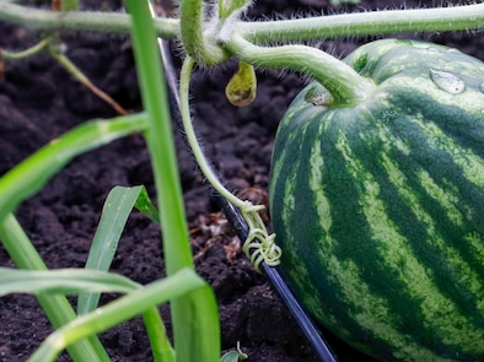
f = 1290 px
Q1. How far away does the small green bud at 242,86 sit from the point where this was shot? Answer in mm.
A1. Estimated at 659 mm.

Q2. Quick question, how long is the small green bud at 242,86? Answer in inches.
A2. 0.9 in or so.

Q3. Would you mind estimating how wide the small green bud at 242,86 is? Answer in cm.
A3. 1.5 cm, roughly.

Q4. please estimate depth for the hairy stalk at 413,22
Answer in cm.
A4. Maybe 62.5 cm.

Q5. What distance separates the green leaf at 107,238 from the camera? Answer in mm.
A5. Roughly 553 mm.

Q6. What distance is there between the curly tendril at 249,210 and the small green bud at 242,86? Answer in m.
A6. Roughly 0.076 m in a straight line.

